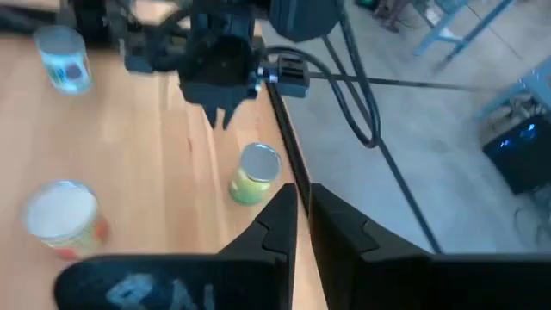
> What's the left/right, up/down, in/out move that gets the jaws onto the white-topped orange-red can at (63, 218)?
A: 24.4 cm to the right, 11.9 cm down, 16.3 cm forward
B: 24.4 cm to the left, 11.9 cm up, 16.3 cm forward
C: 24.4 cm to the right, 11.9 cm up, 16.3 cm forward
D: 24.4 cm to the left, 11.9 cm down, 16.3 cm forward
D: 24.4 cm to the left, 11.9 cm down, 16.3 cm forward
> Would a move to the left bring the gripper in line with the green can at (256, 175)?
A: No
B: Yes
B: Yes
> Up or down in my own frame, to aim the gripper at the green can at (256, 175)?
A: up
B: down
B: down
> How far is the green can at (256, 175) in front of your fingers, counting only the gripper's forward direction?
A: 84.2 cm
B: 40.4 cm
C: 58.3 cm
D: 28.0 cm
D: 28.0 cm
